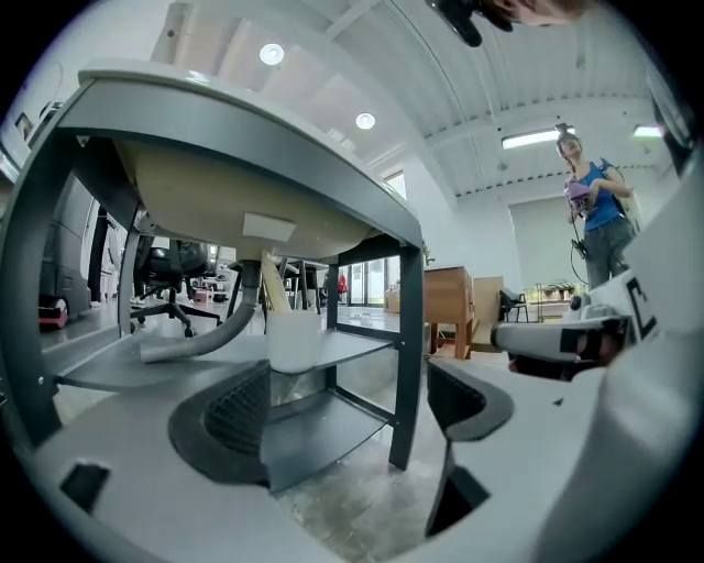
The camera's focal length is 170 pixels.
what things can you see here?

there's a dark metal stand with a basin, a drain pipe, a white cup, chairs, a wooden cabinet and a person in a blue top.

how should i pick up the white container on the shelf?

grip it gently by its sides and keep it upright so the sticks in it don't fall out.

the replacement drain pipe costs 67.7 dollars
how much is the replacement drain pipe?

67.7 dollars

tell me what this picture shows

a fisheye view from a gripper facing the underside of a basin on a dark frame, in a bright white room with a person standing off to the right.

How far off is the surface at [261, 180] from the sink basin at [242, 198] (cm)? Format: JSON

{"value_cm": 3.9}

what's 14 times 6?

84

